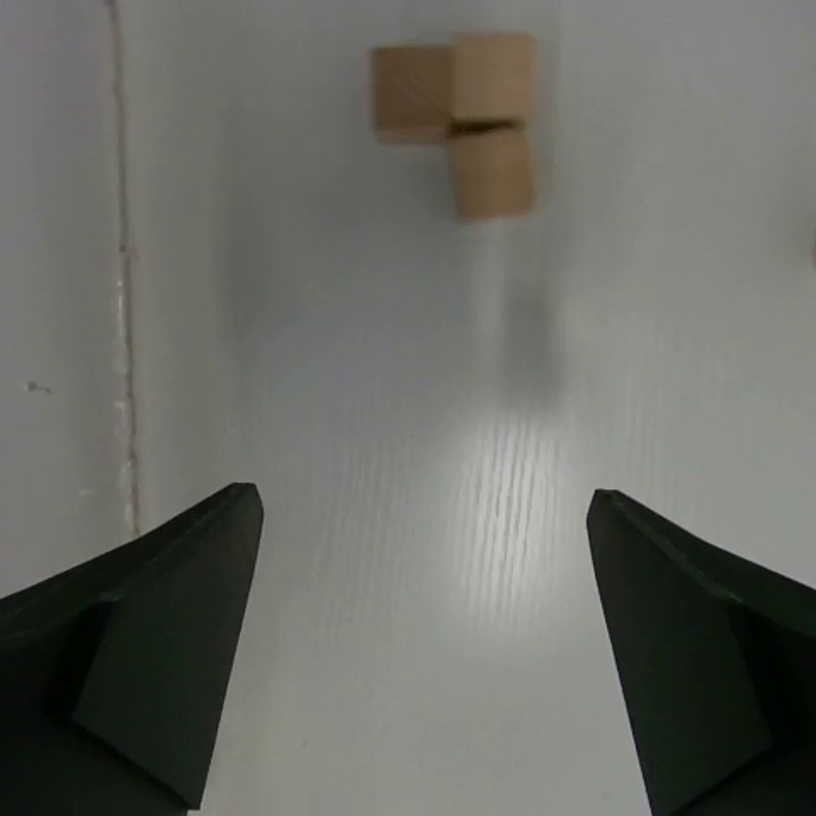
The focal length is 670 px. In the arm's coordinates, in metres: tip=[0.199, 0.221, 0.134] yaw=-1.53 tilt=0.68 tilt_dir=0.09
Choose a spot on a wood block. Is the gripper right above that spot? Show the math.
Wood block: at (412, 75)
Going straight down, the gripper lands at: (434, 407)
Error right in the image: about -0.006 m
Error up in the image: about 0.127 m
Image right, in the arm's axes = (cos(yaw), sin(yaw)) = (cos(-1.53), sin(-1.53)) = (0.041, -0.999)
Image up, in the arm's axes = (-sin(yaw), cos(yaw)) = (0.999, 0.041)
Move = error right * image right + error up * image up = -0.006 * (0.041, -0.999) + 0.127 * (0.999, 0.041) = (0.127, 0.011) m
Goal = tip + move = (0.199, 0.221) + (0.127, 0.011) = (0.326, 0.232) m
Distance to move = sqrt(0.127^2 + 0.011^2) = 0.127 m
Lined up (within 0.02 m)? 0.127 >= 0.02, so no
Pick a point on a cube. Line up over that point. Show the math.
Cube: at (492, 63)
Going straight down, the gripper lands at: (434, 407)
Error right in the image: about 0.022 m
Error up in the image: about 0.131 m
Image right, in the arm's axes = (cos(yaw), sin(yaw)) = (cos(-1.53), sin(-1.53)) = (0.041, -0.999)
Image up, in the arm's axes = (-sin(yaw), cos(yaw)) = (0.999, 0.041)
Move = error right * image right + error up * image up = 0.022 * (0.041, -0.999) + 0.131 * (0.999, 0.041) = (0.132, -0.017) m
Goal = tip + move = (0.199, 0.221) + (0.132, -0.017) = (0.331, 0.204) m
Distance to move = sqrt(0.132^2 + (-0.017)^2) = 0.133 m
Lined up already (within 0.02 m)? 0.133 >= 0.02, so no
